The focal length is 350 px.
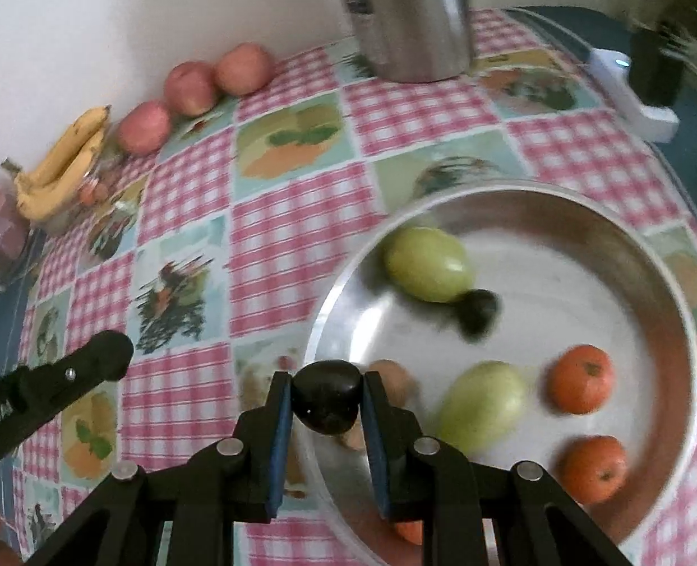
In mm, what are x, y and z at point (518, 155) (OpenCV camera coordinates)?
(134, -100, 233)

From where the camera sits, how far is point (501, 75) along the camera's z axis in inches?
10.87

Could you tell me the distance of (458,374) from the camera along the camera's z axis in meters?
0.186

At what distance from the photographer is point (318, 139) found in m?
0.296

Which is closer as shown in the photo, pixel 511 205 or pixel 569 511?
pixel 569 511

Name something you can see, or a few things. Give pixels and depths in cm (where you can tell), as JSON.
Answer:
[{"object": "small dark fruit", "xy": [478, 310], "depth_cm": 17.7}, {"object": "steel bowl", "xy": [688, 374]}, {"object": "green fruit", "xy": [427, 265], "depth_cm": 17.8}]

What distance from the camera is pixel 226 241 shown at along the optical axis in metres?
0.277

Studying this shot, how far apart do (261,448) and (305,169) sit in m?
0.251

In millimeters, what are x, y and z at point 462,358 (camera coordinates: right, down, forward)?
(67, 44, 190)

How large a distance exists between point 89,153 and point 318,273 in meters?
0.391

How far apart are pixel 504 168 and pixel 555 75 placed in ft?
0.534

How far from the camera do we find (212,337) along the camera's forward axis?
0.794ft

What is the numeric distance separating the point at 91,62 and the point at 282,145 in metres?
0.353

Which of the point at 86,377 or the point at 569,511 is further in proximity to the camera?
the point at 86,377

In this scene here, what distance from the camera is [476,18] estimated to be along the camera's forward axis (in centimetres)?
33.7

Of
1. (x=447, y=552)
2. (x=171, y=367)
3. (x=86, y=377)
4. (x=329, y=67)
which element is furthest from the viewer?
(x=329, y=67)

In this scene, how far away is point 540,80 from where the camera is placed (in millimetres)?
260

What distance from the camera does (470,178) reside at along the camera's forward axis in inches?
9.33
